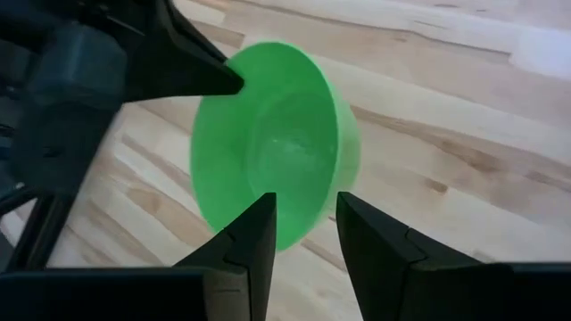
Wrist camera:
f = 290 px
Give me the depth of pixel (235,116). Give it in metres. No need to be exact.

Roughly 0.21 metres

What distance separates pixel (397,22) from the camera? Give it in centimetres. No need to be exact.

Roughly 34 centimetres

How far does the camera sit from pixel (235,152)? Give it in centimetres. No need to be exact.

Roughly 22 centimetres

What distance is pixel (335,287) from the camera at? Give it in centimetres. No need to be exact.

Roughly 32 centimetres

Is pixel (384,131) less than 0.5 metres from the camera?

Yes

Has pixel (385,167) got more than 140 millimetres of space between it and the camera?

Yes

